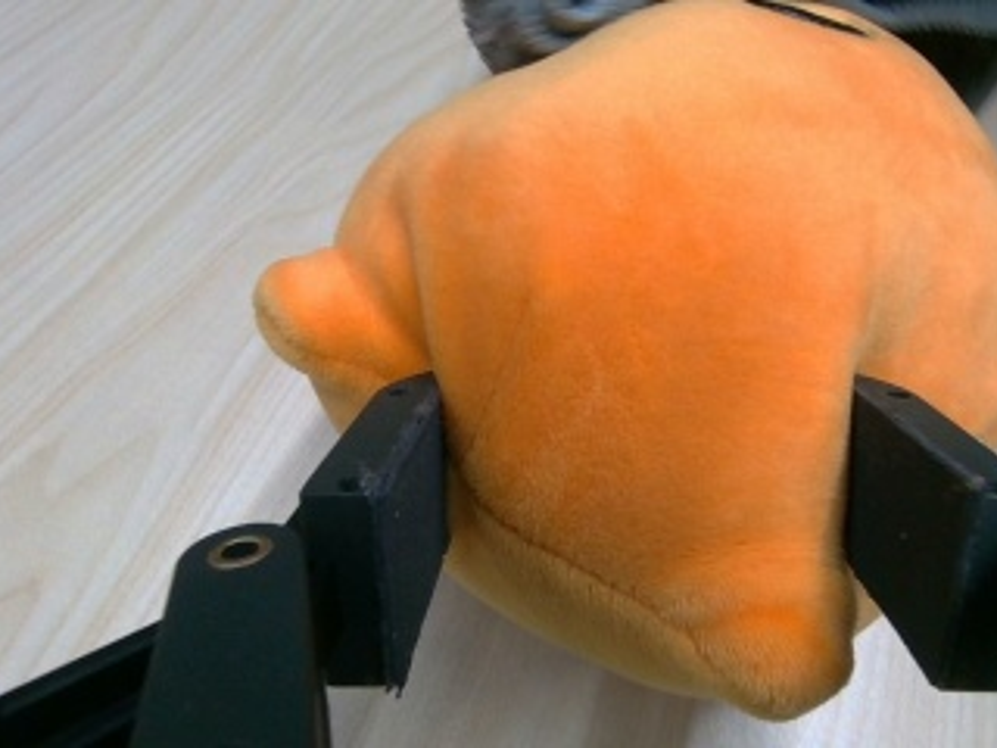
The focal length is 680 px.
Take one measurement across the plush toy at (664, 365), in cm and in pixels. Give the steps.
True size: about 11.1 cm
Edges: (454, 576), (946, 85)
Size in pixels = sqrt((946 - 454)^2 + (576 - 85)^2) = 695 px
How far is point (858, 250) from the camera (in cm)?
8.5
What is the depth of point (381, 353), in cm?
9.7
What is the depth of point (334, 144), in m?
0.24
